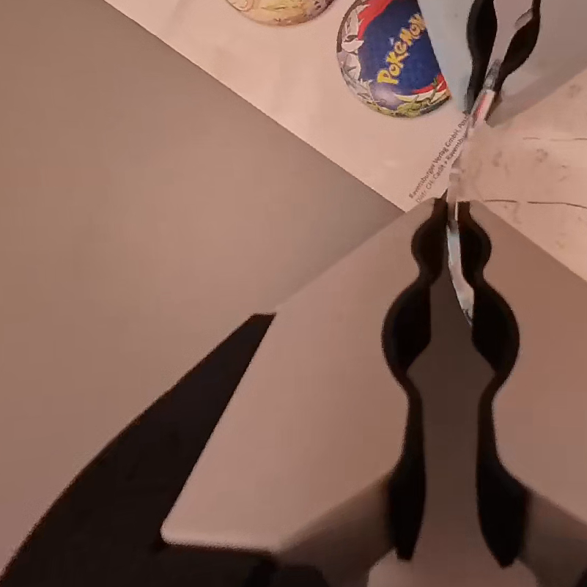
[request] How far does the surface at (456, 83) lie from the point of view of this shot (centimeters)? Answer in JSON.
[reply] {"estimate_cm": 13.9}
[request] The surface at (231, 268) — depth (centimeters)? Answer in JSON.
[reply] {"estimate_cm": 21.8}
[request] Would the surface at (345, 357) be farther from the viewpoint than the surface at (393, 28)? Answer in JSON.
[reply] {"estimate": false}
